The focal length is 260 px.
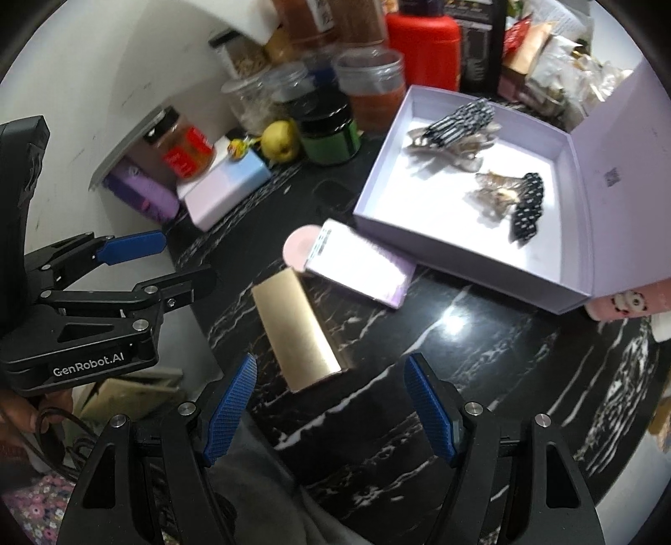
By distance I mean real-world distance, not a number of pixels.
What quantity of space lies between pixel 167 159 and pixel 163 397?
2.717 ft

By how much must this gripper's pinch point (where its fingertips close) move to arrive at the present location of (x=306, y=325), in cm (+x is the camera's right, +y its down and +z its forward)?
(-2.1, -0.6, 8.1)

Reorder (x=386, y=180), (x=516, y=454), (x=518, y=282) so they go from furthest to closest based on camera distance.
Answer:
(x=386, y=180) > (x=518, y=282) > (x=516, y=454)

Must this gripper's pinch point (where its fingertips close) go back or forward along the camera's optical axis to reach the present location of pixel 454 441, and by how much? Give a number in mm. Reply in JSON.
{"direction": "back", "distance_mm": 67}

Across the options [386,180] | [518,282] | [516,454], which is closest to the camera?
[516,454]

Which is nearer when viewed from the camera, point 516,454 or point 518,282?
point 516,454

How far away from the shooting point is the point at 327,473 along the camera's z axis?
20.1cm

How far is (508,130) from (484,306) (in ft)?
0.81

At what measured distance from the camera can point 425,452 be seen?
187 mm

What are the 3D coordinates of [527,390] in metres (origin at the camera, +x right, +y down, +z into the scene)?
(0.187, 0.098, 0.178)

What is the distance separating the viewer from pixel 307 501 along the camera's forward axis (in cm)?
19.6

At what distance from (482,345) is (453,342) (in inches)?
1.16

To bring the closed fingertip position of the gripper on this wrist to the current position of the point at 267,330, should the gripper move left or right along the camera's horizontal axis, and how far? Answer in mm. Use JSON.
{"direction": "left", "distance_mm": 56}

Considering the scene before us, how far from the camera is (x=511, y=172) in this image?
0.787 ft

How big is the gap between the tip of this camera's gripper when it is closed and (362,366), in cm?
10.7

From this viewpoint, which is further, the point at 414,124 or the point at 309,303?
the point at 414,124

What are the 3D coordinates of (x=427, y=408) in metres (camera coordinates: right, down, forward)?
(0.036, 0.044, 0.083)

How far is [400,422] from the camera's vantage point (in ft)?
0.66

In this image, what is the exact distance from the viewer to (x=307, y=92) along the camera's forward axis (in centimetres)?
26.0

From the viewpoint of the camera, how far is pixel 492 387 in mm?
190

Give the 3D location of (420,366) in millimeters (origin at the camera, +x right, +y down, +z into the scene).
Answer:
(37, 32, 98)

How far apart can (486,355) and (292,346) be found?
175 mm

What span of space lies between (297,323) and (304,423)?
10.1cm

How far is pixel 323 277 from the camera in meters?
0.23

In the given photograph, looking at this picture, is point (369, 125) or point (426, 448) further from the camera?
point (369, 125)

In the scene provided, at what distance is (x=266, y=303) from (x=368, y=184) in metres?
0.14

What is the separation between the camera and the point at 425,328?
0.731ft
